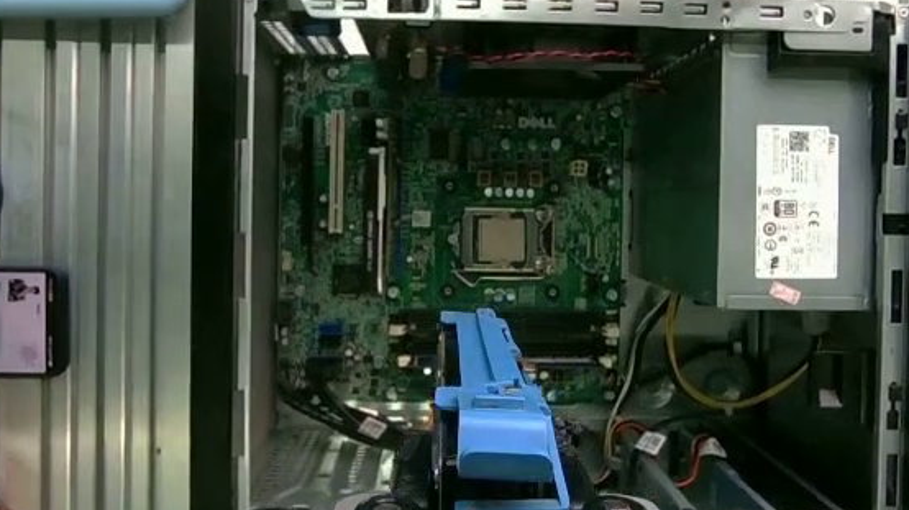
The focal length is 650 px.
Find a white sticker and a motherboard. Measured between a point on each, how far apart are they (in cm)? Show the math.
White sticker: pixel (798, 158), depth ≈ 32.6 cm
Motherboard: pixel (429, 199), depth ≈ 46.2 cm
Difference across the image ≈ 19.1 cm
Depth difference = 46.2 - 32.6 = 13.6 cm
Distance = √(difference across the image² + depth difference²) = √(19.1² + 13.6²) = 23.4 cm
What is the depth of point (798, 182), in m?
0.326
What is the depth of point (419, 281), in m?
0.462
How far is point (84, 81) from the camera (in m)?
0.470
